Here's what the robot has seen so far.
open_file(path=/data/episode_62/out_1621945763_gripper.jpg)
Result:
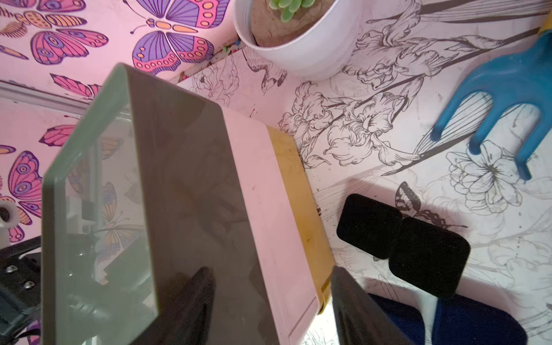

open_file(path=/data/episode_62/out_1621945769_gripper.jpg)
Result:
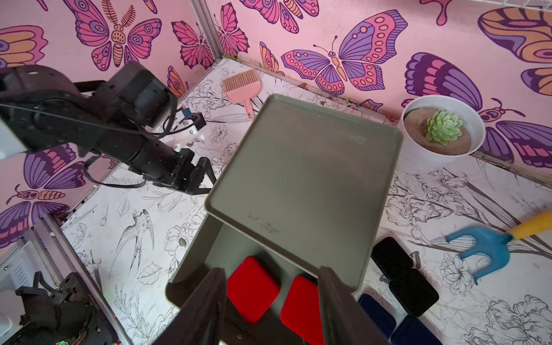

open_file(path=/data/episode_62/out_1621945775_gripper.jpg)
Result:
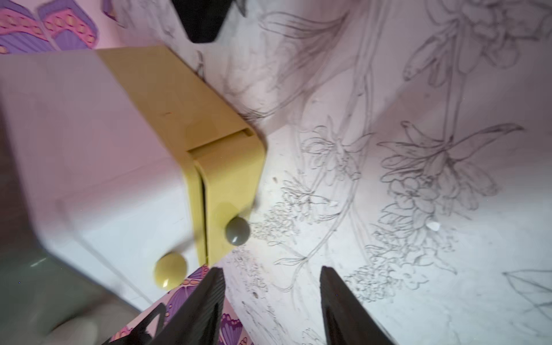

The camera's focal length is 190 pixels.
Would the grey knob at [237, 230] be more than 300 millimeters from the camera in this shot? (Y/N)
N
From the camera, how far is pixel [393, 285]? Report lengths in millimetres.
138
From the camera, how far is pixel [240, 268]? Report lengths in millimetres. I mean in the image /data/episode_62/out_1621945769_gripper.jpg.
255
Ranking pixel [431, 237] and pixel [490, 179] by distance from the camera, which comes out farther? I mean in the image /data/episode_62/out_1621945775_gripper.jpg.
pixel [431, 237]
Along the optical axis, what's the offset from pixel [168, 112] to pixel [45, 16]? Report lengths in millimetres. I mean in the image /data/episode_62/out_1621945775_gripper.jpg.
160
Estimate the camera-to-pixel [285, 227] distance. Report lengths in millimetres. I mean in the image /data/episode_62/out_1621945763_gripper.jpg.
187
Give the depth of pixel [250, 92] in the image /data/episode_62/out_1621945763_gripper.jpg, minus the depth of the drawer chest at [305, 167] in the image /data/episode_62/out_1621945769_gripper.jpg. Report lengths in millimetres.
80
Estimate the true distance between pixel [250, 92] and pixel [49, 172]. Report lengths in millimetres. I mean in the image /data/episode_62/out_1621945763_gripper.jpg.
269
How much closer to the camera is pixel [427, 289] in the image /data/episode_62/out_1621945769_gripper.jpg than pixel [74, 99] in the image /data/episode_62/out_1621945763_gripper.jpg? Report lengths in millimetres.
243
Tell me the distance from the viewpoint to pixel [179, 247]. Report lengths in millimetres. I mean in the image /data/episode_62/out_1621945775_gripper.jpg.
190
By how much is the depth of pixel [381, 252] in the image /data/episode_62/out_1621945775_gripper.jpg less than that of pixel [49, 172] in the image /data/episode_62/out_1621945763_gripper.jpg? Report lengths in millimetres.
54
